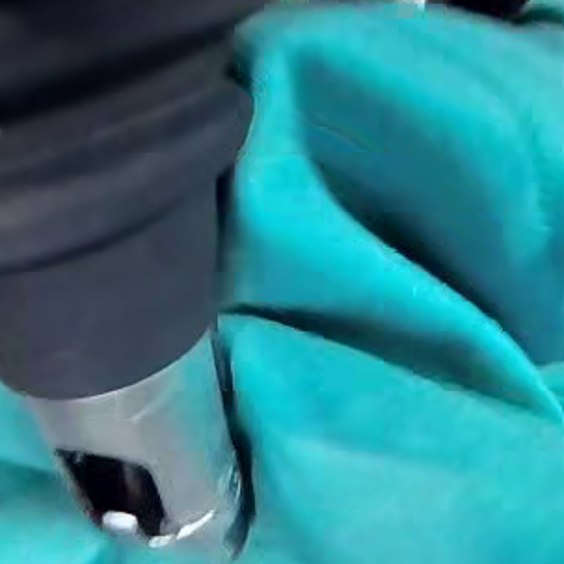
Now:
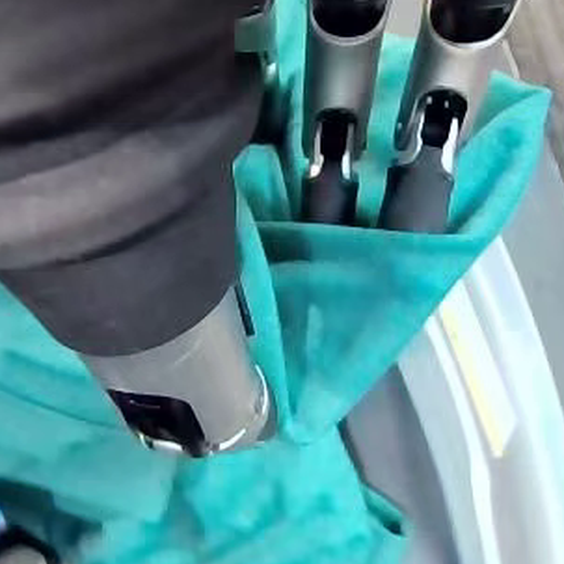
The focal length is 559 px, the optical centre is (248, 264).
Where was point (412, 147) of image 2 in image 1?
moved
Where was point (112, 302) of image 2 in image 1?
on the gripper
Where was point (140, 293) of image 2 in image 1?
on the gripper
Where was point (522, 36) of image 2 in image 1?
out of view
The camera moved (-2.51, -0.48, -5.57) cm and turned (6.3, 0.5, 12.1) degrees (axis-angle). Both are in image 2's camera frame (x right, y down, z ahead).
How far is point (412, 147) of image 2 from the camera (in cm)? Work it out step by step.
Same point in image 1: it moved, so can't triangulate
Depth by eye ~ 11.4 cm
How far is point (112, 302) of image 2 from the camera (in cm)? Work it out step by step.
Same point in image 1: it moves with the camera, so can't triangulate
Depth by eye ~ 6.7 cm
